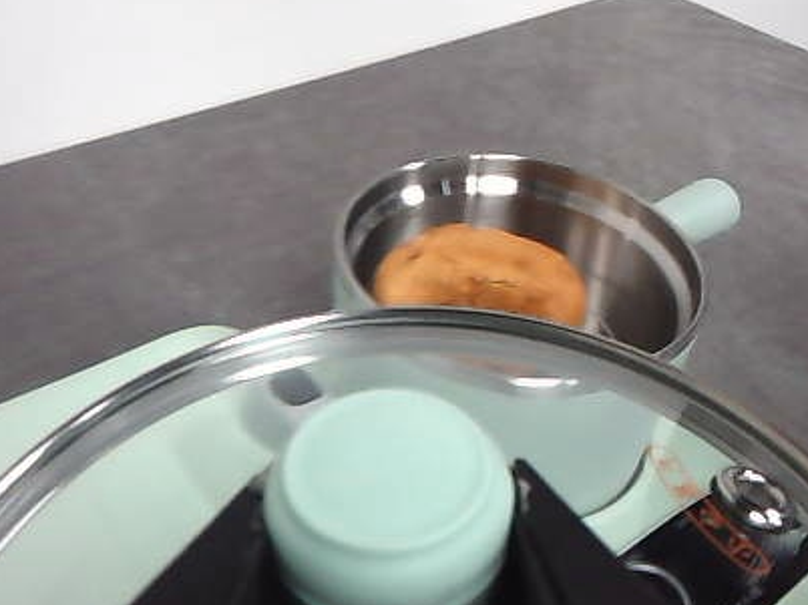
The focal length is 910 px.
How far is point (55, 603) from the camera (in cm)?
30.4
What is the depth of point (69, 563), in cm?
31.6
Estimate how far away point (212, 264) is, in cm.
59.4
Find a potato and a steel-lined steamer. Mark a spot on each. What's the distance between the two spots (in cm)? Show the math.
Potato: at (477, 276), depth ≈ 39.0 cm
Steel-lined steamer: at (678, 300), depth ≈ 40.3 cm
Gap in the image plane ≈ 9.0 cm
Depth gap = 40.3 − 39.0 = 1.3 cm
Total distance = √(gap in the image plane² + depth gap²) = √(9.0² + 1.3²) = 9.1 cm
